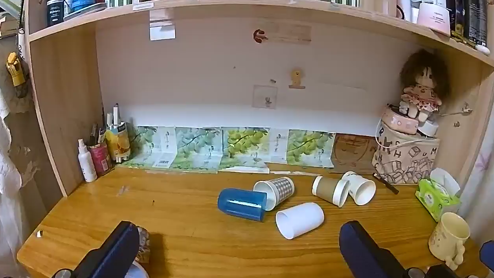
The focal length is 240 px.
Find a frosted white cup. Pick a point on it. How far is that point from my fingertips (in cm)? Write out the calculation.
Where the fingertips would meet: pixel (235, 217), depth ≈ 13.1 cm
Frosted white cup: pixel (298, 220), depth ≈ 46.3 cm
Ahead = object depth - fingertip depth = 46.3 - 13.1 = 33.2 cm
Right of the fingertips ≈ 12.6 cm
Down from the fingertips ≈ 9.9 cm
Distance = √(ahead² + right² + down²) = √(33.2² + 12.6² + 9.9²) = 36.9 cm
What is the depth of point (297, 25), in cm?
59.5
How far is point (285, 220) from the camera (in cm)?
47.6
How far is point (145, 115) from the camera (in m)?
0.757
